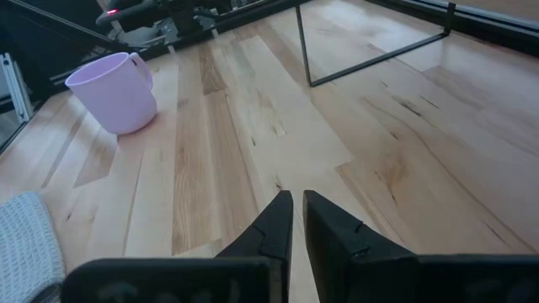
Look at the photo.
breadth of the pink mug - 10 cm
